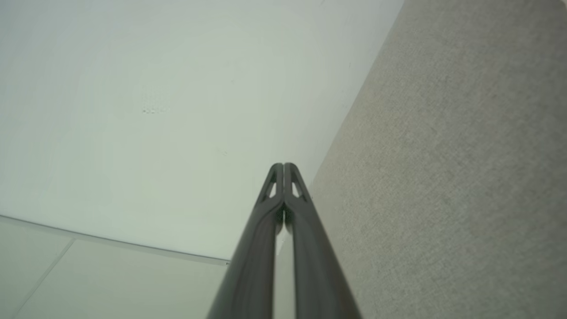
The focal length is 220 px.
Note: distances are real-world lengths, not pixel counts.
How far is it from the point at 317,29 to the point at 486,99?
45.4 centimetres

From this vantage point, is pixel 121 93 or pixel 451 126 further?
pixel 121 93

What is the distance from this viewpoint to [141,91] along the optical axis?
24.70 inches

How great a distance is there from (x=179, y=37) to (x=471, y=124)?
618 millimetres

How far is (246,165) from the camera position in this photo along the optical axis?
0.761m

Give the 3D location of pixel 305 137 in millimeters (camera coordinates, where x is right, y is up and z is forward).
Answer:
(75, 63, 684)

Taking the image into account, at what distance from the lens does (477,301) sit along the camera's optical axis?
131 mm

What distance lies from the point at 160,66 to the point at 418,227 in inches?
26.60

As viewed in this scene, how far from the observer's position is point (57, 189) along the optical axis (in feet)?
2.936

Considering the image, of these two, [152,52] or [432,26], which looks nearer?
[432,26]

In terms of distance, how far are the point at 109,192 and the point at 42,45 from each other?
1.839ft

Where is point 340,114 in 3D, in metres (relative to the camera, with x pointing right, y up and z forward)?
(0.171, 0.124, 0.634)

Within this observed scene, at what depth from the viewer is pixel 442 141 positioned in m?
0.182

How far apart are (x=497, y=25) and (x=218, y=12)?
526 millimetres

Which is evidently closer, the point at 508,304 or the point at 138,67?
the point at 508,304

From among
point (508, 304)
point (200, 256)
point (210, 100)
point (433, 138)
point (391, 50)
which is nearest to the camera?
point (508, 304)

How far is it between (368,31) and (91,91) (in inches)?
31.50

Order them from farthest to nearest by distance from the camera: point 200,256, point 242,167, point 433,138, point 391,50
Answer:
point 200,256 > point 242,167 > point 391,50 > point 433,138

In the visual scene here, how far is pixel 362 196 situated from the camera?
28.0 cm

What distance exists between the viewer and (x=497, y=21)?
155mm

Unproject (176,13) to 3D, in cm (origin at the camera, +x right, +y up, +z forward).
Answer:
(-25.1, 34.3, 50.7)

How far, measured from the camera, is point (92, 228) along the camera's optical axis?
1018mm

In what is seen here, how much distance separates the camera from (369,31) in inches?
20.20
